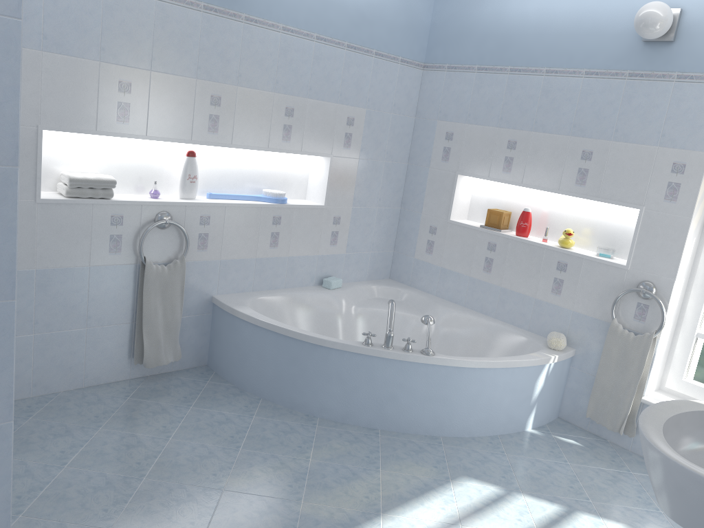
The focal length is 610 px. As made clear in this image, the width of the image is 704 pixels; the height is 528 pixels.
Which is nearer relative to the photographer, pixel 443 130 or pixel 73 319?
pixel 73 319

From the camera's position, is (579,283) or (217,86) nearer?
(217,86)

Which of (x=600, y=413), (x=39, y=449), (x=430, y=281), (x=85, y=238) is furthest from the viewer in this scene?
(x=430, y=281)

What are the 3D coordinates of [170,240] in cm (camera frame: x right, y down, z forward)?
(-100, -13, 336)

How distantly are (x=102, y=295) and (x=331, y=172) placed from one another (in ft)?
5.35

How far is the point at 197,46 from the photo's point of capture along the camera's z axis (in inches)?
125

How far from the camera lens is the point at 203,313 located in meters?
3.63

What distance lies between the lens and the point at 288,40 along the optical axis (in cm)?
354

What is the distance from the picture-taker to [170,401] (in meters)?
3.22

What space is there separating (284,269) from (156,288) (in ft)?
3.01

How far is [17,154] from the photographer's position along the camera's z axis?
1443 mm

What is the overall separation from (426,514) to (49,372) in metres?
1.98

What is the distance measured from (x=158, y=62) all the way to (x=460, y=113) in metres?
2.03

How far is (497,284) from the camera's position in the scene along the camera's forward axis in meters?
4.00

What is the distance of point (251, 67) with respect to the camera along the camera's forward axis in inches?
135

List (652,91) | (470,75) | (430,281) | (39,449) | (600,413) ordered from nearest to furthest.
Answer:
(39,449), (652,91), (600,413), (470,75), (430,281)

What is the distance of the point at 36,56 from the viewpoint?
2687 mm

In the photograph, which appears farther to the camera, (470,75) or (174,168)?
(470,75)

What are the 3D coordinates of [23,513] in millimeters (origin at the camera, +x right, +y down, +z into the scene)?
(-1203, 914, 2229)

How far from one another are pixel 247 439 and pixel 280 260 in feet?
4.28

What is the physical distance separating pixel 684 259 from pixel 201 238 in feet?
8.64

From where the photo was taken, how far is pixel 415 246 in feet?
14.7

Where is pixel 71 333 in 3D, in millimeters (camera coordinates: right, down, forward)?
(-1432, 357, 3115)
